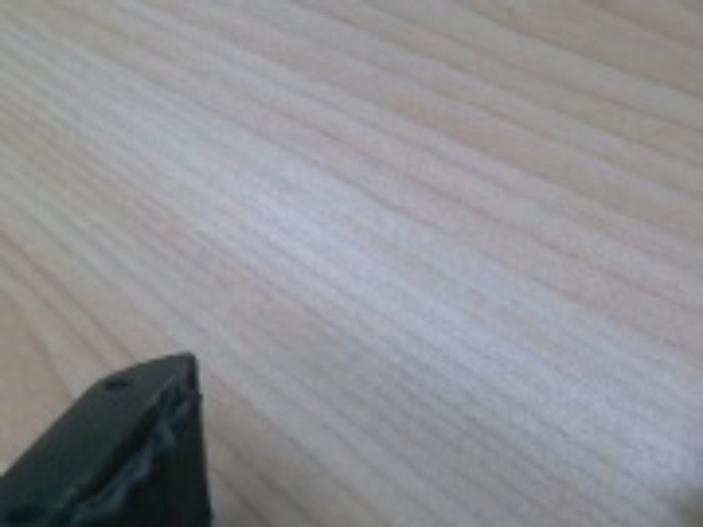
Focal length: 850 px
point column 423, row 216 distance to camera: 129 millimeters
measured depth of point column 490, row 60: 148 millimeters
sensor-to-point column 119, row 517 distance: 68 millimeters
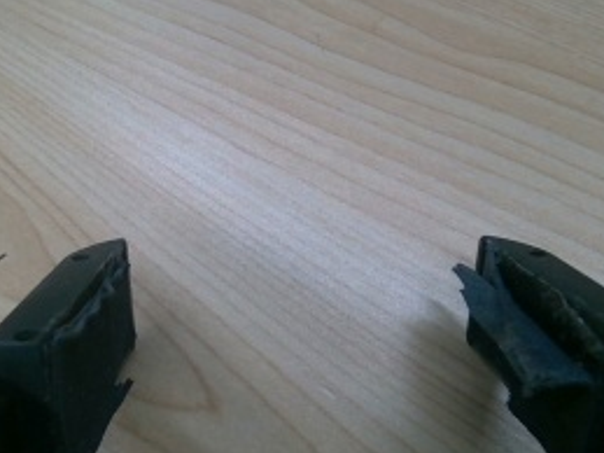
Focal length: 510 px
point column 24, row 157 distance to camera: 123 millimeters
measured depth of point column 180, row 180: 123 millimeters
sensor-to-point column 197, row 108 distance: 136 millimeters
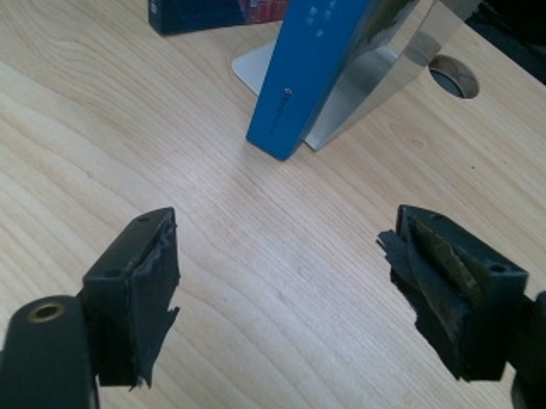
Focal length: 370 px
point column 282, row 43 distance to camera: 161 millimeters
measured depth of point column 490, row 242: 243 millimeters
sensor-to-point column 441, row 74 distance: 315 millimeters
